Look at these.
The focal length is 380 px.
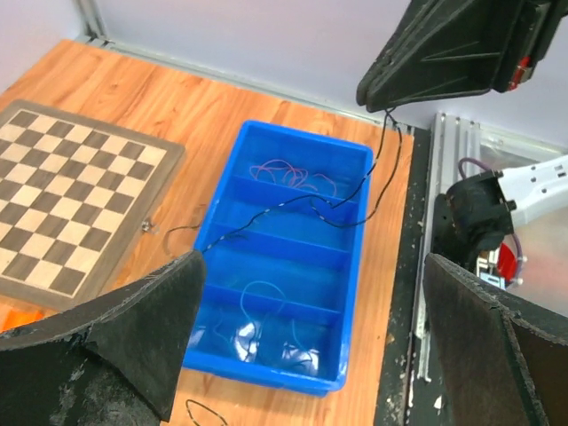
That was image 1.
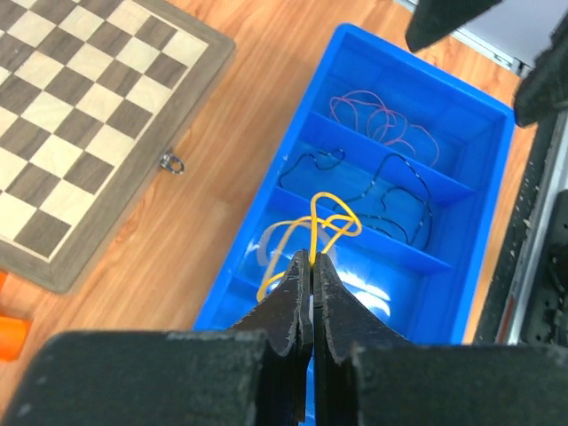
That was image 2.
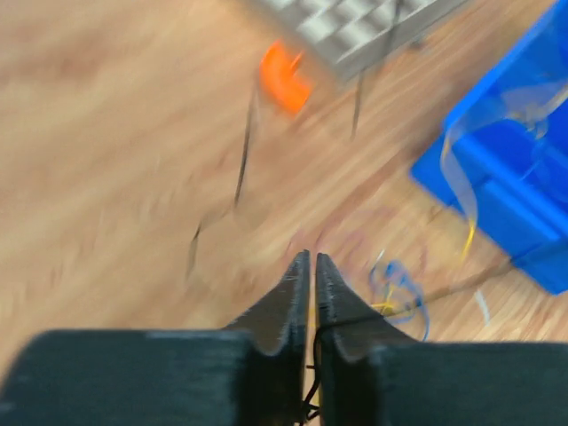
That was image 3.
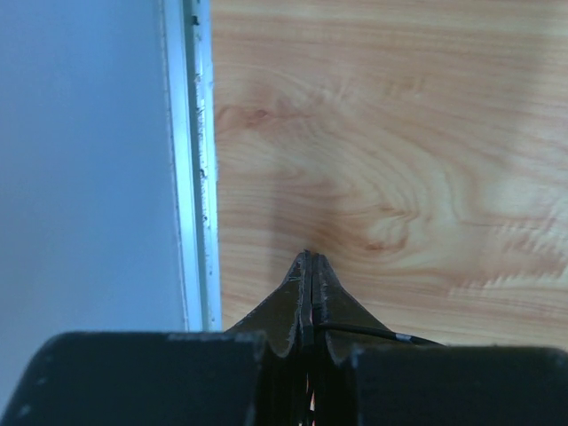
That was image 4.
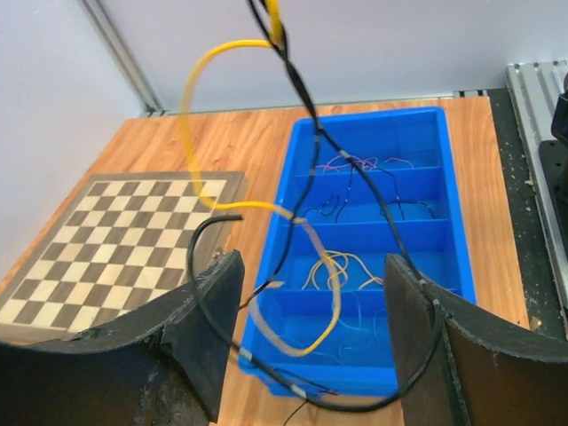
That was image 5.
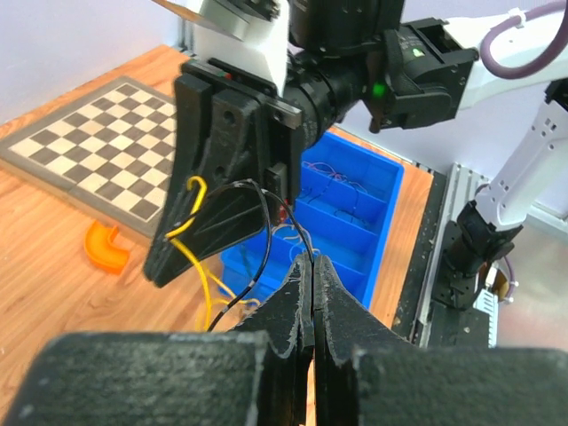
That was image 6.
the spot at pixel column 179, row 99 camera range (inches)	9
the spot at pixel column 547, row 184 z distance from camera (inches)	19
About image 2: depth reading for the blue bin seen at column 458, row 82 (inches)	14
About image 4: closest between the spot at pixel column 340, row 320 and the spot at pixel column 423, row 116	spot at pixel column 340, row 320
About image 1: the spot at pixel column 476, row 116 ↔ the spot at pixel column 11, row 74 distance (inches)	33
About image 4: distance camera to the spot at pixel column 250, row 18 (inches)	5
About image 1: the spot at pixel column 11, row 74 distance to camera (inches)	27
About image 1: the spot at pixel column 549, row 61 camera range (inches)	24
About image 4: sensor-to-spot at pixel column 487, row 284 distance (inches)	5
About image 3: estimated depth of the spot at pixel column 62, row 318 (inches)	12
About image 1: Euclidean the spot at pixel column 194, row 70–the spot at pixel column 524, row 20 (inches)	27
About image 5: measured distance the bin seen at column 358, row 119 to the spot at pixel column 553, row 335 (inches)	13
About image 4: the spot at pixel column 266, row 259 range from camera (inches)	6
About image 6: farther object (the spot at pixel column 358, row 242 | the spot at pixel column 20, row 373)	spot at pixel column 358, row 242
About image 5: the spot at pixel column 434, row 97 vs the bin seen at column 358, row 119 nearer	bin seen at column 358, row 119
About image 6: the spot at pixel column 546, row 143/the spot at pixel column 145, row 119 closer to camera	spot at pixel column 546, row 143
